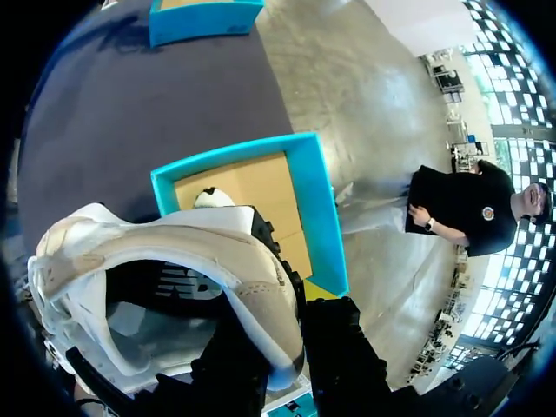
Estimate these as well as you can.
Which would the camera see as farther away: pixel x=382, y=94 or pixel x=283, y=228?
Pixel x=382, y=94.
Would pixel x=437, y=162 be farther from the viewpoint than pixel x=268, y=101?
Yes.
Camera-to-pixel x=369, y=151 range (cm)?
About 181.1 centimeters.
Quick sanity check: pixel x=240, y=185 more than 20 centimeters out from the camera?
Yes.
